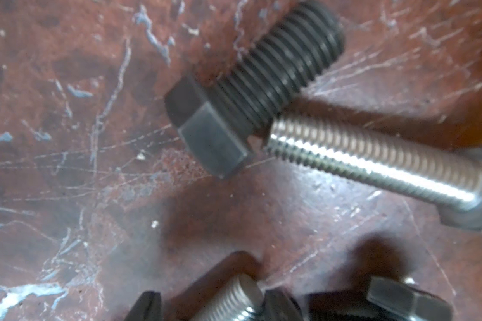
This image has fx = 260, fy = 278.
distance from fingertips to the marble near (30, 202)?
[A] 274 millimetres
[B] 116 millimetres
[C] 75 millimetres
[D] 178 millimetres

[C]

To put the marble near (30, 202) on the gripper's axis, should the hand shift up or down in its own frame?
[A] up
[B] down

[A]

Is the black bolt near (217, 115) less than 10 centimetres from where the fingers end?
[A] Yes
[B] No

[A]

